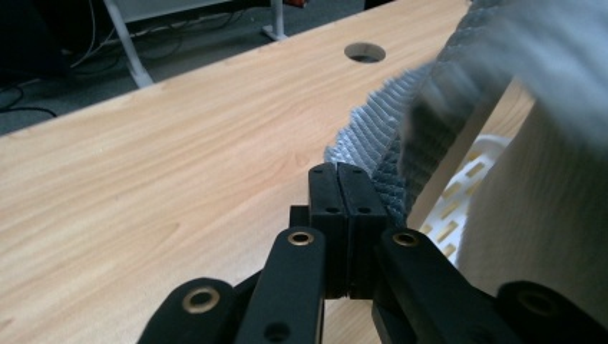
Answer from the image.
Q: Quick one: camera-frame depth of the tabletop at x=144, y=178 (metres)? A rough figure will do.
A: roughly 0.24 metres
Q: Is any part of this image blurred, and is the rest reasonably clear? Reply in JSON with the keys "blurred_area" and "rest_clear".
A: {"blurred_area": "upper right", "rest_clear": true}
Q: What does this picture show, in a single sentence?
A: A black robotic gripper is held over a wooden tabletop beside a grey, textured, fabric-like material.
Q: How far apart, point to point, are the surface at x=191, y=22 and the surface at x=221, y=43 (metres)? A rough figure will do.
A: roughly 0.29 metres
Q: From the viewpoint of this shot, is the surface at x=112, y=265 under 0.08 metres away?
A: no
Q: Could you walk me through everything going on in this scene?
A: A black gripper with its jaws closed together reaches over a light wood-grain tabletop, up against a grey, ribbed, fabric-like material on the right. Behind that material is part of a white slotted object, and a round hole is visible near the table's far edge. Beyond the table there is a dark floor with pale metal legs and some cables.
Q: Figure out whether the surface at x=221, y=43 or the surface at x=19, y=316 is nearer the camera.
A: the surface at x=19, y=316
